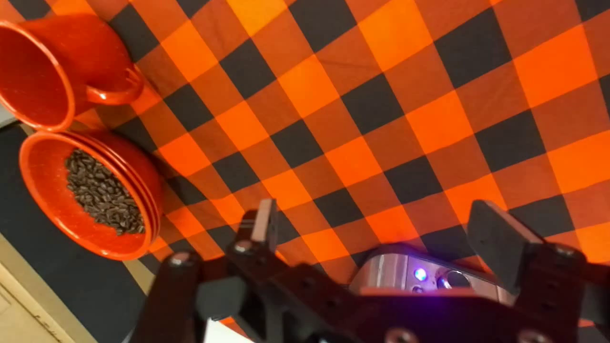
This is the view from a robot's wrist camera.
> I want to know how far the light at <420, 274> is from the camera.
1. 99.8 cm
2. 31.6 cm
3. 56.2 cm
2.
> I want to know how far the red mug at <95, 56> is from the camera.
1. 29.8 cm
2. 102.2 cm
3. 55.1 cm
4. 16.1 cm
1.
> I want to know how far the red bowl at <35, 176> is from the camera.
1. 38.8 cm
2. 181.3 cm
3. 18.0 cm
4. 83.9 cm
1.
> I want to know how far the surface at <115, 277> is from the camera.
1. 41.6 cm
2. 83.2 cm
2.
